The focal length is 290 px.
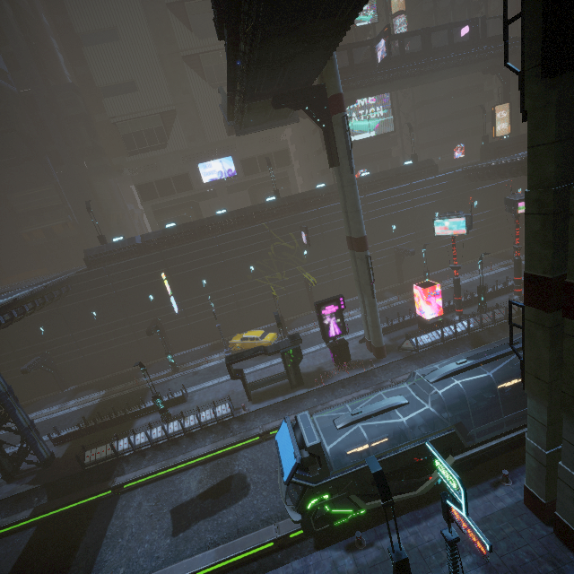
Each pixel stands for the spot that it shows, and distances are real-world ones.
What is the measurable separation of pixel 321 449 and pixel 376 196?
98.3 ft

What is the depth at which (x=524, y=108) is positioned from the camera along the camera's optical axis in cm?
778

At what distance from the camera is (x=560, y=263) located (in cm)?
803

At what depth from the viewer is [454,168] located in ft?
127

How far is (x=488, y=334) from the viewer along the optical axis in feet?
77.5

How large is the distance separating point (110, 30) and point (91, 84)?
755 cm

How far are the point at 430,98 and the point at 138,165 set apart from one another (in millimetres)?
46191

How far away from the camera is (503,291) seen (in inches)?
1107

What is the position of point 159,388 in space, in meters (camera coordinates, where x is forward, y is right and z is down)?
(27.61, -12.29, 9.79)

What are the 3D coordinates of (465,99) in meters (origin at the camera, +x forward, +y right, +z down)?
(44.09, 27.35, -28.87)

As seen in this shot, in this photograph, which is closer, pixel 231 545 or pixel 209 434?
pixel 231 545

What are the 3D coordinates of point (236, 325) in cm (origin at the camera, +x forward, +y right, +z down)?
(3497, -617, 464)

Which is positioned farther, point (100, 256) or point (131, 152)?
point (131, 152)

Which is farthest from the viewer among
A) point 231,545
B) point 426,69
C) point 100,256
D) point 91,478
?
point 426,69

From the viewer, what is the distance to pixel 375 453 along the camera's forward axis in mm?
12281

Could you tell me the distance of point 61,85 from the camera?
131 ft

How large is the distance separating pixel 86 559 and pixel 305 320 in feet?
81.9

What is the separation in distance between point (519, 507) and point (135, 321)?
34.0m

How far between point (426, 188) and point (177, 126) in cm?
3536

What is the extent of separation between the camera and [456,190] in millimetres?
36000

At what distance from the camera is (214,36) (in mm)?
40156

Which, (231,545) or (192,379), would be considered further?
(192,379)

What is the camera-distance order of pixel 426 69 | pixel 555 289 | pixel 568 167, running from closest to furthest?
1. pixel 568 167
2. pixel 555 289
3. pixel 426 69
